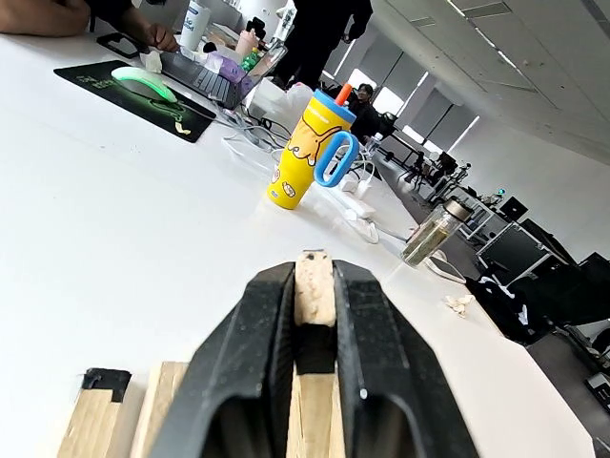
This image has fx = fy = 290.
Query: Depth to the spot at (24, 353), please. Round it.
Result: It's roughly 18 cm from the lens.
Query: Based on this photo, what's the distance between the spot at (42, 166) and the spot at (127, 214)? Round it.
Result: roughly 10 cm
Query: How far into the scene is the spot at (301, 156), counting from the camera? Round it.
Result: 51 cm from the camera.
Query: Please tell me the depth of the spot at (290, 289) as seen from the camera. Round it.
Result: The spot at (290, 289) sits about 8 cm away.
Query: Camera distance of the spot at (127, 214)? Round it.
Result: The spot at (127, 214) sits about 32 cm away.
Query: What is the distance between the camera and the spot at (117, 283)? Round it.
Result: That's 26 cm.
